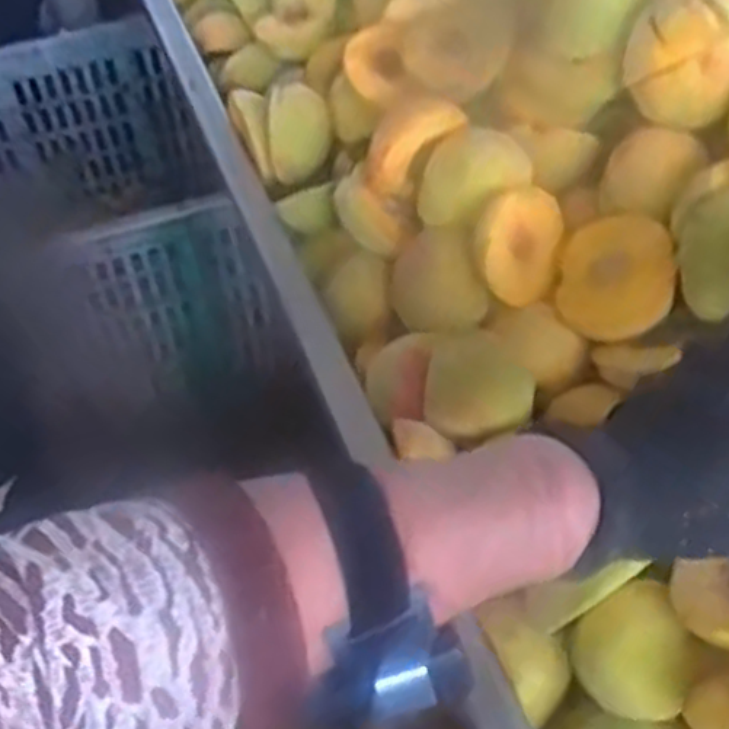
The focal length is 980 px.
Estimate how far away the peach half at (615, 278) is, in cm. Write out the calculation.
Edge pixels: (615, 213), (615, 343)
Physical span ≈ 6.8 cm
Span in the image = 343 − 213 = 130 px
Distance from the camera = focal length × physical span ÷ span in the image = 980 × 6.8 ÷ 130 = 51.3 cm
